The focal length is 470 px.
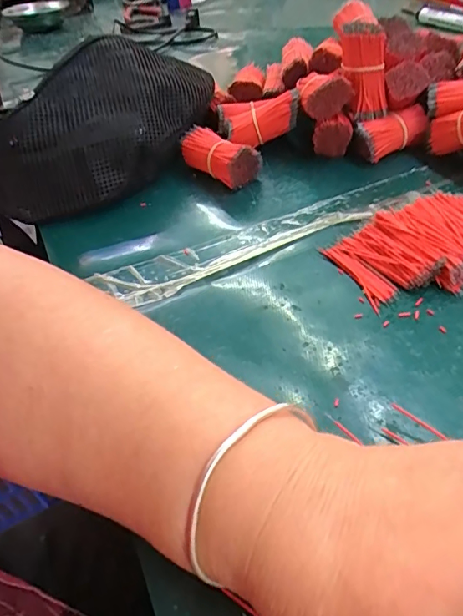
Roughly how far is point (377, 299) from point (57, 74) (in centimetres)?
32.5

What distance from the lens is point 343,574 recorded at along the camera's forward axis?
132 mm

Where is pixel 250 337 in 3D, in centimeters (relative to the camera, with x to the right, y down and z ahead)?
(1.1, 1.8, 28.3)

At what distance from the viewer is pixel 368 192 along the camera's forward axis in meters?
0.387

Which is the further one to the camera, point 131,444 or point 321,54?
point 321,54

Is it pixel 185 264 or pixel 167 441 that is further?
pixel 185 264

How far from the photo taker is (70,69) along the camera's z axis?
395 millimetres

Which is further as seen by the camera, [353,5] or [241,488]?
[353,5]

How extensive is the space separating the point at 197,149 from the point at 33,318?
25.5 centimetres

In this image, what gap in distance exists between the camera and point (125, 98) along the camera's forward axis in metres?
0.400

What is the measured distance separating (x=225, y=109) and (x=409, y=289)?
263mm

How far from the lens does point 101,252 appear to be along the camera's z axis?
37.5 centimetres

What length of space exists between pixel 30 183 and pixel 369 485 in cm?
36.8

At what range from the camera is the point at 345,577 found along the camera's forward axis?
0.131 metres

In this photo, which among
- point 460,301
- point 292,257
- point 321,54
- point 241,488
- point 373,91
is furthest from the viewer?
point 321,54

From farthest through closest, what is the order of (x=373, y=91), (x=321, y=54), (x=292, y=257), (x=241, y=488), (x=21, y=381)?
(x=321, y=54)
(x=373, y=91)
(x=292, y=257)
(x=21, y=381)
(x=241, y=488)

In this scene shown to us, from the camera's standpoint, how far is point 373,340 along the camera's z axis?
274 mm

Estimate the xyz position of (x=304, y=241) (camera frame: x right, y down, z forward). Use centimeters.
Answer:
(5.4, -4.9, 34.4)

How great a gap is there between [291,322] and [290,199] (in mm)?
140

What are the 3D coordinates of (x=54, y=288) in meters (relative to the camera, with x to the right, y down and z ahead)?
(-0.083, -0.009, 0.218)

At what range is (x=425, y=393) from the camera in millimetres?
245

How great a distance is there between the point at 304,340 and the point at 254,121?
233 millimetres

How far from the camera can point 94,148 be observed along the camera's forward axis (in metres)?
0.372
